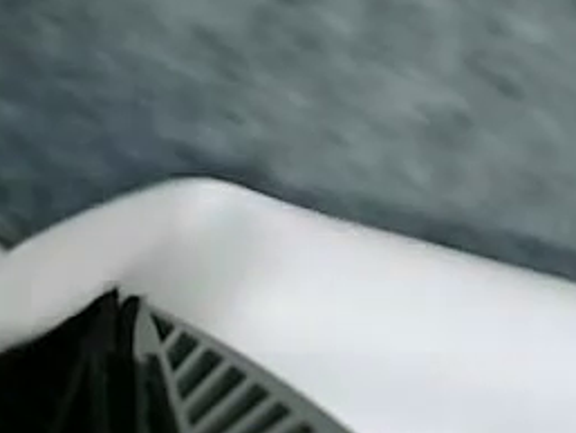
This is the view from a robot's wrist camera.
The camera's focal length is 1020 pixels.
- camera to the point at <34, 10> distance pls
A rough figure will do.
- About 0.15 m.
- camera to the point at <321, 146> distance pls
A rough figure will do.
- About 0.16 m.
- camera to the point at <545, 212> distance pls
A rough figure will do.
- About 0.17 m.
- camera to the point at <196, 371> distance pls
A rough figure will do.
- About 0.12 m.
